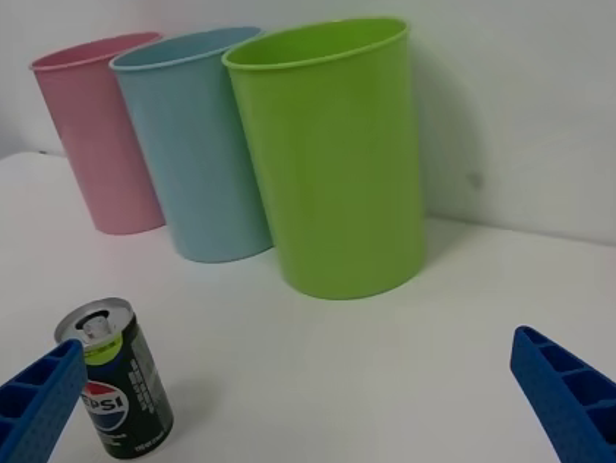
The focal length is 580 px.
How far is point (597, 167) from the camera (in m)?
0.51
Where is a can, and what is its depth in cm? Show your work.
Position in the image: (117, 381)
Endpoints: (85, 305), (150, 451)
Apparent size = √((150 - 85)² + (451 - 305)²) = 160 px
True size ≈ 11.2 cm
Depth = focal length · true size / apparent size = 580 · 11.2 / 160 = 40.6 cm
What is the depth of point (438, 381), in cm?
41.6
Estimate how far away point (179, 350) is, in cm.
50.0
